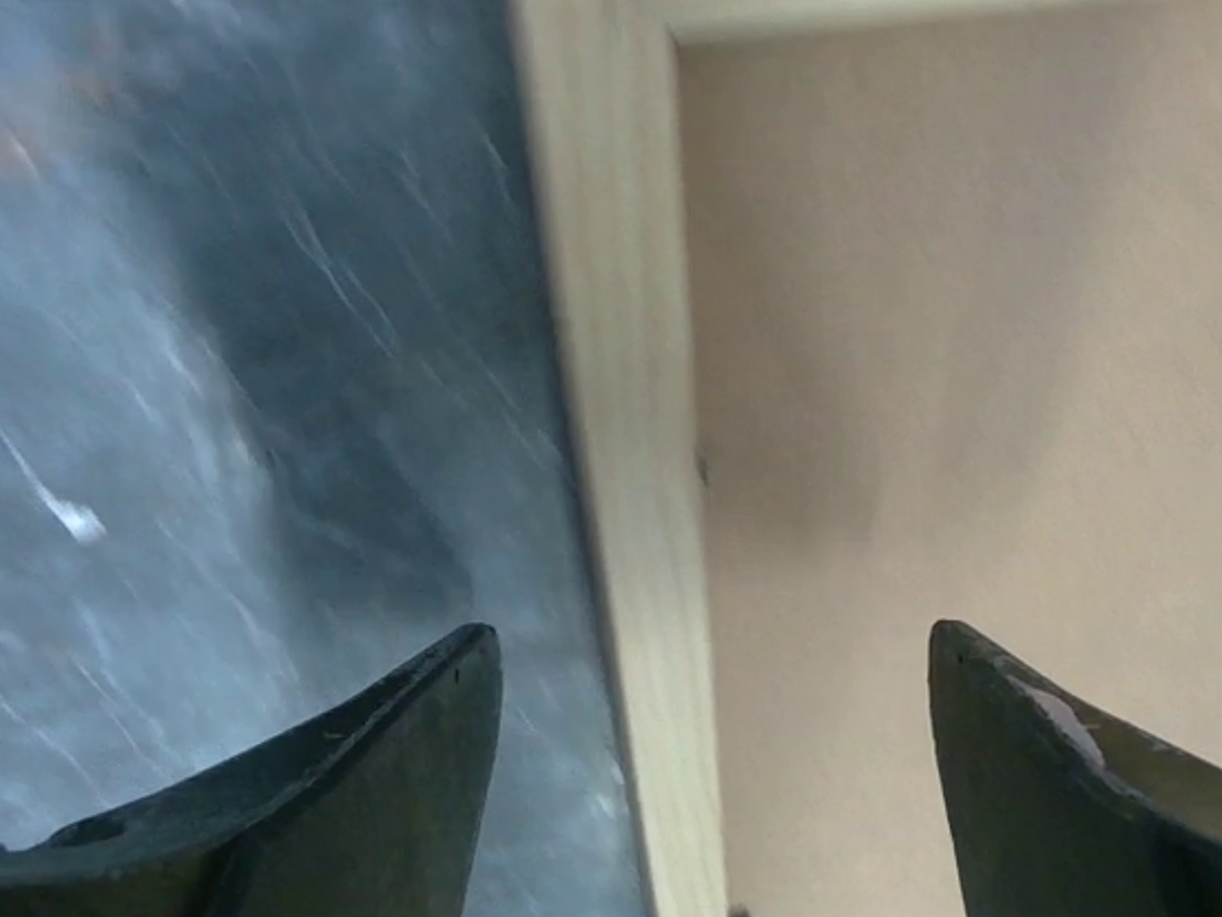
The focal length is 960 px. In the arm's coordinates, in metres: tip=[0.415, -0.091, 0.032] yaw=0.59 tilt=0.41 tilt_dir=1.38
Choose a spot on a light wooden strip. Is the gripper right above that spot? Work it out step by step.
Light wooden strip: at (594, 47)
Where the gripper would land: (692, 599)
Gap right in the image ≈ -0.010 m
Gap up in the image ≈ 0.084 m
Image right, in the arm's axes = (cos(yaw), sin(yaw)) = (cos(0.59), sin(0.59)) = (0.831, 0.556)
Image up, in the arm's axes = (-sin(yaw), cos(yaw)) = (-0.556, 0.831)
Move = gap right × image right + gap up × image up = -0.010 × (0.831, 0.556) + 0.084 × (-0.556, 0.831) = (-0.055, 0.064) m
Goal = tip + move = (0.415, -0.091) + (-0.055, 0.064) = (0.360, -0.027) m
Length of the move = √((-0.055)² + 0.064²) = 0.084 m
Lined up (within 0.02 m)? 0.084 ≥ 0.02, so no
